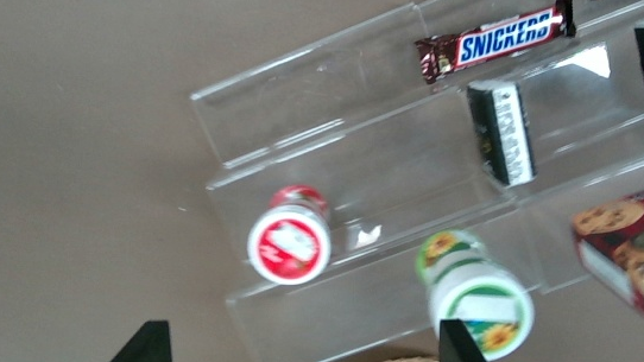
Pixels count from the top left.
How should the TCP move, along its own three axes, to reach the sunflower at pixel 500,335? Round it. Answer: right 0.10 meters, down 0.06 meters, forward 0.10 meters
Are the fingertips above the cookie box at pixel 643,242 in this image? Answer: no
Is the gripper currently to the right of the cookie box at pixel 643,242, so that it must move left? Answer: no
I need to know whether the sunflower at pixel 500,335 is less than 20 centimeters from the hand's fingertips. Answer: yes
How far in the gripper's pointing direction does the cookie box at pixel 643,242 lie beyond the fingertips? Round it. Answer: 0.12 meters
